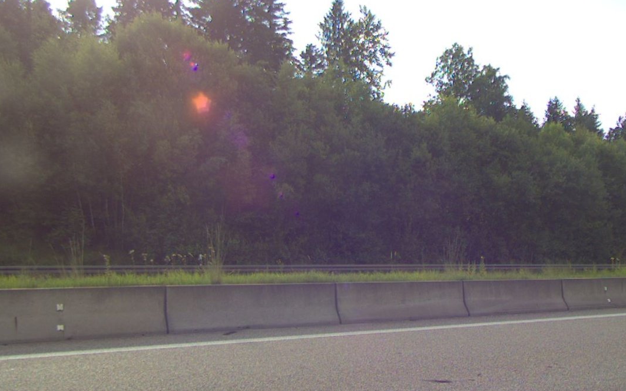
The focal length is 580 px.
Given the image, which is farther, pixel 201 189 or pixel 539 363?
pixel 201 189

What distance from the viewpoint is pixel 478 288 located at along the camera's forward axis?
13812 mm

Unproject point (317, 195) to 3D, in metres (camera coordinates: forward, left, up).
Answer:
(37.44, -0.32, 0.00)

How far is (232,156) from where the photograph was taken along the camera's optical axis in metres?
33.6

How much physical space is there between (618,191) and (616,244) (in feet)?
15.7

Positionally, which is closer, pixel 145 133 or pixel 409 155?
pixel 145 133

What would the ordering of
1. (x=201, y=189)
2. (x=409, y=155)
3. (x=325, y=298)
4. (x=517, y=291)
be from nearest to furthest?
(x=325, y=298) → (x=517, y=291) → (x=201, y=189) → (x=409, y=155)

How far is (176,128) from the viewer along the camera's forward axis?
36.1 m

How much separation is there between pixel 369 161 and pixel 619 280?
22.2 metres

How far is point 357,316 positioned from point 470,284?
3.41 meters

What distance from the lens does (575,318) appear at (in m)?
12.1

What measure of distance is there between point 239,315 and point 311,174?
24675 mm

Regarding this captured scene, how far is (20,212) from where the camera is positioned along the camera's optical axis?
30897mm

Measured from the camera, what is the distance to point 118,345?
332 inches

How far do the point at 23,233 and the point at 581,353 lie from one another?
29.6 metres

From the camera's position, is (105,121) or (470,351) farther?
(105,121)

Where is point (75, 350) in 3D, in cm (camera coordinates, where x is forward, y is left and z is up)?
(791, 327, -205)

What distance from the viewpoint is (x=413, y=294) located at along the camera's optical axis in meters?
12.8

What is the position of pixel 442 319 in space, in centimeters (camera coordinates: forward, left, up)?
(1189, -271, -248)

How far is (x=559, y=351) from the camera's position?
8.29 meters

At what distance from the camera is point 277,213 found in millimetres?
35250

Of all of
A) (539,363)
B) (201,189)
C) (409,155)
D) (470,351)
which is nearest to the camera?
(539,363)

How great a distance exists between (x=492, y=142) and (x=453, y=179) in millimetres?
7872
